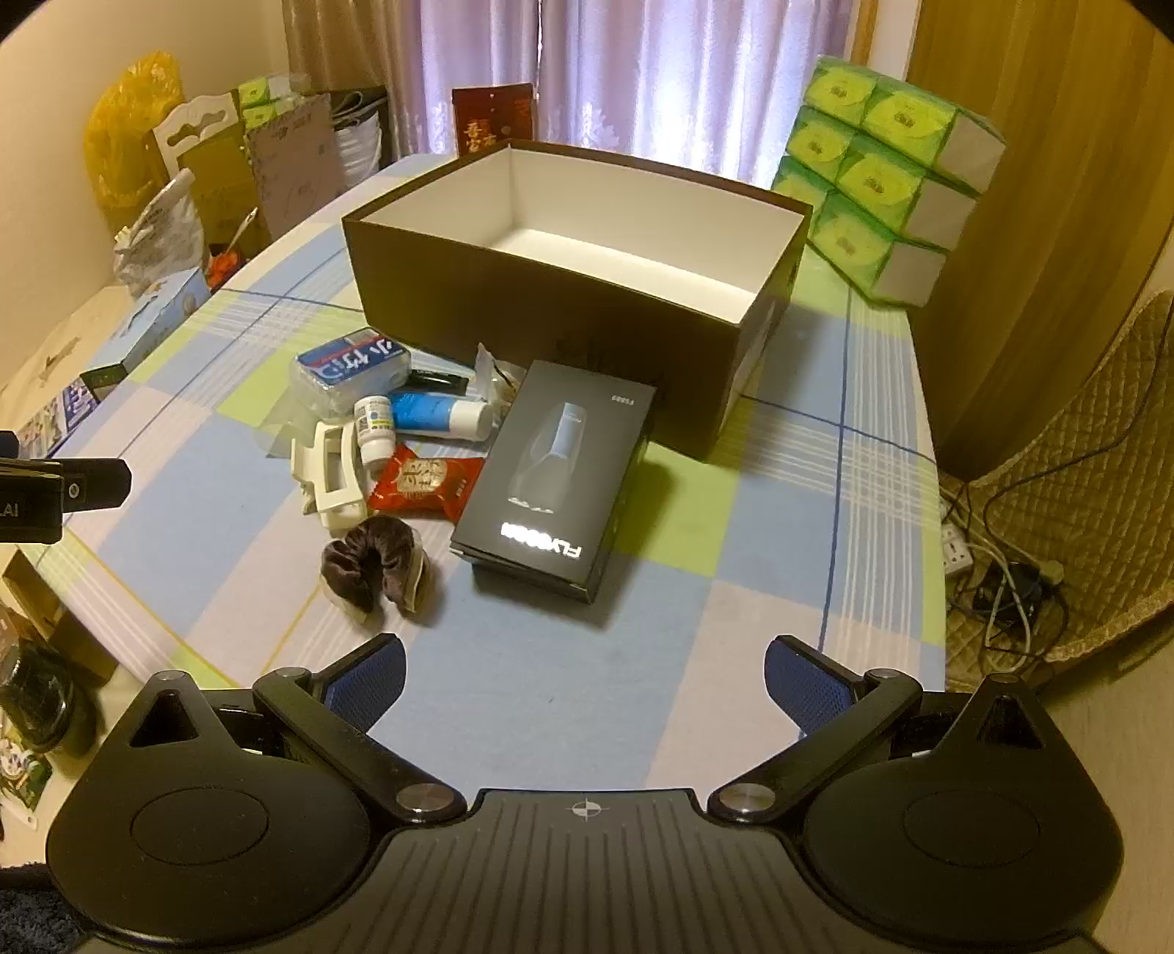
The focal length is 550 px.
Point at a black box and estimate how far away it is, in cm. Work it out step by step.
Location: (557, 478)
Endpoints: (488, 450), (621, 495)
Size in the image = sqrt((621 - 488)**2 + (495 - 450)**2) = 140 px
True size ~ 8.0 cm
Distance from the camera = focal length * true size / size in the image = 550 * 8.0 / 140 = 31.4 cm
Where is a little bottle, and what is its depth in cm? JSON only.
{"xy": [372, 430], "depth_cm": 35.0}
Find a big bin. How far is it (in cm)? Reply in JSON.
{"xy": [573, 243], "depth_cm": 56.9}
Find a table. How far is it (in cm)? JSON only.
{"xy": [793, 514], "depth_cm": 35.8}
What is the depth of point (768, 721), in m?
0.270
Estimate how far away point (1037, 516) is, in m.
0.662
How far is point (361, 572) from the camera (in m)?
0.288
